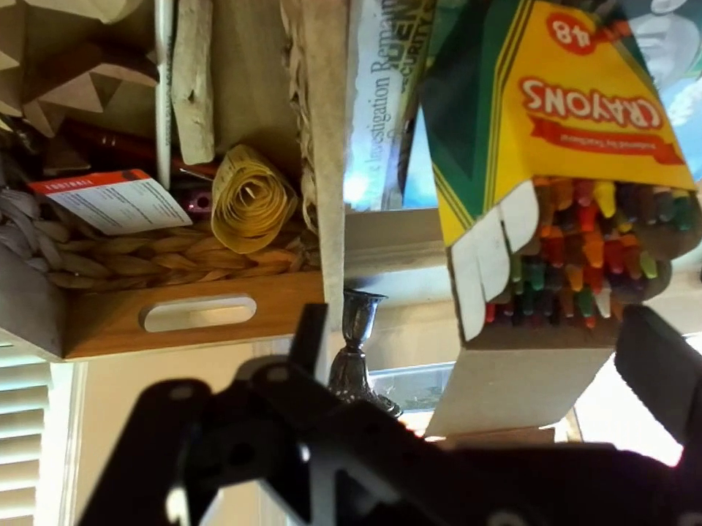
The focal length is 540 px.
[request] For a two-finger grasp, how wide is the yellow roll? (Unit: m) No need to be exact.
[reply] 0.06
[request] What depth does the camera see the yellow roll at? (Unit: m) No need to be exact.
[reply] 0.35
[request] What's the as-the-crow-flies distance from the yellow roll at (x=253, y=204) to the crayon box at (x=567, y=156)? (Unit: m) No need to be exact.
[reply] 0.22
